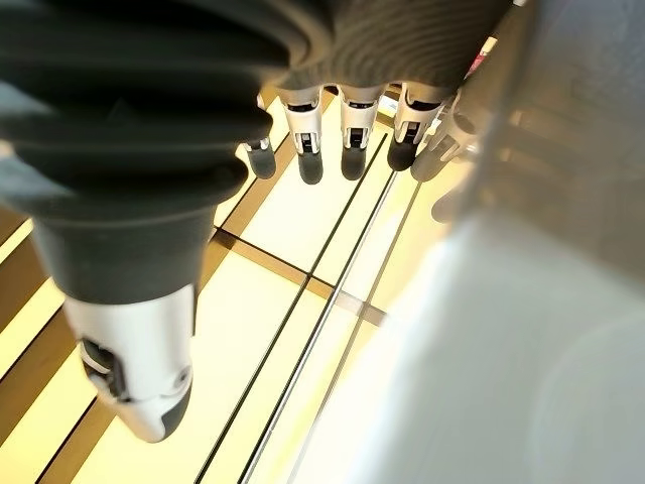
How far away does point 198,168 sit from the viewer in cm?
6.0

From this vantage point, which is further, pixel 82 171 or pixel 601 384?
pixel 601 384

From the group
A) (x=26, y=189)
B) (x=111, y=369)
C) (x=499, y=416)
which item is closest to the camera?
(x=26, y=189)

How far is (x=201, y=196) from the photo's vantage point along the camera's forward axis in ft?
0.20

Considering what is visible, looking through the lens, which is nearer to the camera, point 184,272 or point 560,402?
point 184,272

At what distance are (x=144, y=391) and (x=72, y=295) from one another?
0.03m

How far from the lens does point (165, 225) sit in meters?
0.06

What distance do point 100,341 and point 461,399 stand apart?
0.15m

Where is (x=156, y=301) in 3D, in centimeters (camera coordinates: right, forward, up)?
(-3.1, 6.6, -0.9)

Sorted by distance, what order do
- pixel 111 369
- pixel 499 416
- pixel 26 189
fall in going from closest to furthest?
pixel 26 189, pixel 111 369, pixel 499 416

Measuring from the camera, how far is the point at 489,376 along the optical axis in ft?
0.49

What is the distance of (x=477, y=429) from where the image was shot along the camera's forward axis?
0.473 feet

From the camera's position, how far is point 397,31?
0.07 m

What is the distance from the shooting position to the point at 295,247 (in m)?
0.74

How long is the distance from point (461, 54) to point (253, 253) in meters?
0.69

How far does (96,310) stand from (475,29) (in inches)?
4.04

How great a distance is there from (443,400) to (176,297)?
0.14m

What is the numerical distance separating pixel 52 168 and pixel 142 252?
0.02 meters

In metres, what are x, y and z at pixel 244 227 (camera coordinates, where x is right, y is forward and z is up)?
(-0.148, 0.751, 0.072)

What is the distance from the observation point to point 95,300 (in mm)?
63

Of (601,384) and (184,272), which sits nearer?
(184,272)

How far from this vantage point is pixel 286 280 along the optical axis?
0.74 m

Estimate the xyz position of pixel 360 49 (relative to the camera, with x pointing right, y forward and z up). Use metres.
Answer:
(0.012, 0.075, 0.049)
